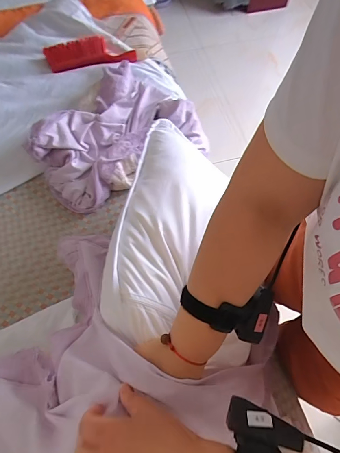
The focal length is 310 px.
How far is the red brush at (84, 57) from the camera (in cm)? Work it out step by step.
Opposite edges: (47, 62), (134, 50)
Actual size parallel to the image plane ≈ 24.9 cm
Size in pixels = sqrt((134 - 47)^2 + (62 - 50)^2) = 88 px
Distance from the camera = focal length * actual size / size in pixels = 310 * 24.9 / 88 = 87.7 cm
